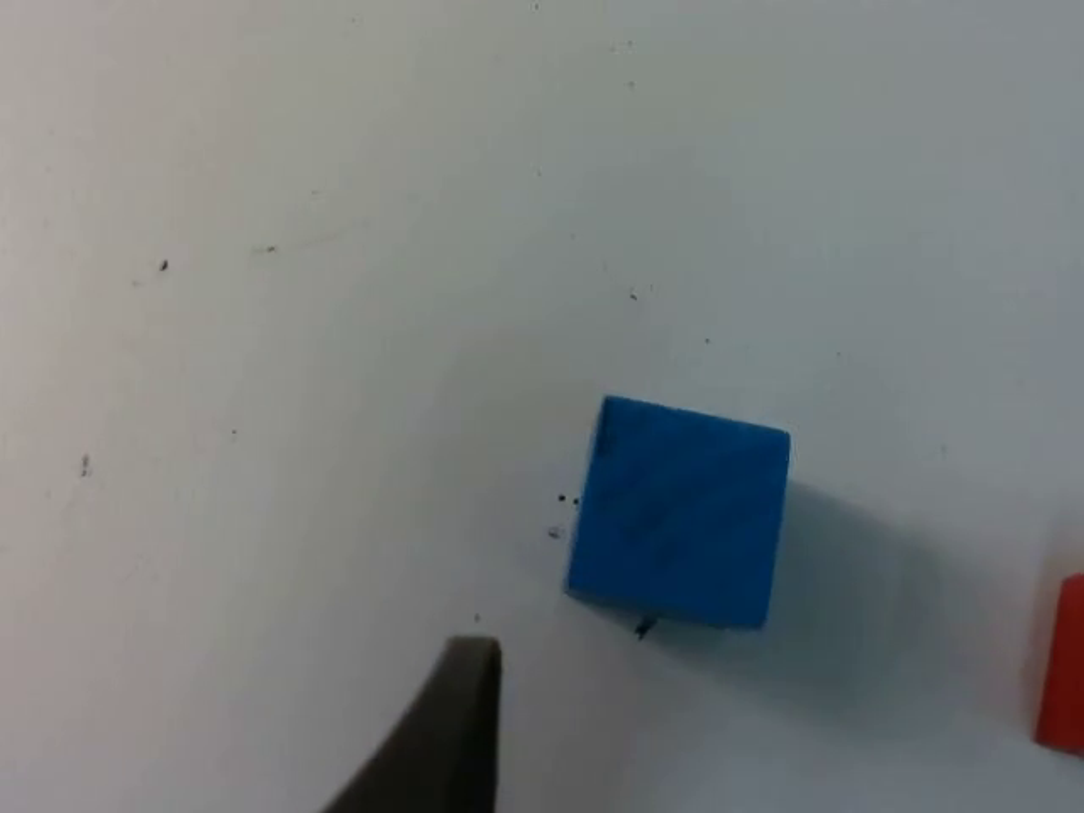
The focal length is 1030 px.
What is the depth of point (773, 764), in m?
0.293
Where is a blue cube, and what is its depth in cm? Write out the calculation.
Pixel: (686, 486)
Opposite edges: (662, 617), (701, 415)
Span in the image = sqrt((701 - 662)^2 + (617 - 415)^2) = 206 px
Physical span: about 5.2 cm
Depth = focal length * physical span / span in the image = 1030 * 5.2 / 206 = 26.0 cm
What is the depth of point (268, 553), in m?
0.306
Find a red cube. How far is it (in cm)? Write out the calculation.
Pixel: (1059, 729)
Opposite edges: (1059, 598), (1059, 749)
Span in the image = 749 - 598 = 151 px
Physical span: about 4.3 cm
Depth = focal length * physical span / span in the image = 1030 * 4.3 / 151 = 29.3 cm
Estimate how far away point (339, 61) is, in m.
0.342
